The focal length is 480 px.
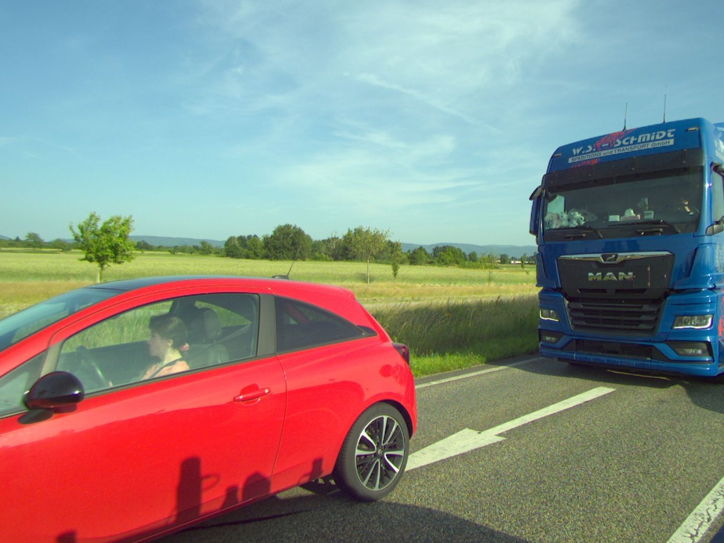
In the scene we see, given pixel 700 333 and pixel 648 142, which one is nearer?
pixel 700 333

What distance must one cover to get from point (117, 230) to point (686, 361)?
25.0m

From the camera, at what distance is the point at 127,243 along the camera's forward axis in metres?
25.1

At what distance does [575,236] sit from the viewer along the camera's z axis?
7.34m

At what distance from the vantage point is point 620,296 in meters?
7.03

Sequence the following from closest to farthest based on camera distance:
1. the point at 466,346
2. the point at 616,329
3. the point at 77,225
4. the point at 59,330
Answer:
the point at 59,330 < the point at 616,329 < the point at 466,346 < the point at 77,225

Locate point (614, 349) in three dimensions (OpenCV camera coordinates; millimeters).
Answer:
(3768, 1121, 7191)

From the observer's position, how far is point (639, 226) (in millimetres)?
6700

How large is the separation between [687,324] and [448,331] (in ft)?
21.1

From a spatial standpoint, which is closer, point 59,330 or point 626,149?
point 59,330

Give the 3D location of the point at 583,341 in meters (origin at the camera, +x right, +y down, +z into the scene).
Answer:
(3.39, 1.02, 7.34)

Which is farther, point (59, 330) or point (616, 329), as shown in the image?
point (616, 329)

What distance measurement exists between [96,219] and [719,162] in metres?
27.1

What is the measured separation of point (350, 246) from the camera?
33202mm

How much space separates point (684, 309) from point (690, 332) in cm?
30

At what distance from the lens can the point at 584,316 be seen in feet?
23.8

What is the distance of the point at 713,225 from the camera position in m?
6.16

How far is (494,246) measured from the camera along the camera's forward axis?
1689 inches

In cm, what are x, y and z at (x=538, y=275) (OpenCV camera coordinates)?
(286, 5, 779)

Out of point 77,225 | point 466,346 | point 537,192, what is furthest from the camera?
point 77,225

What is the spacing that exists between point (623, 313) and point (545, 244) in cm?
154

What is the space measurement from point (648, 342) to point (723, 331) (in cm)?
86

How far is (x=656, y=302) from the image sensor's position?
6.54 meters
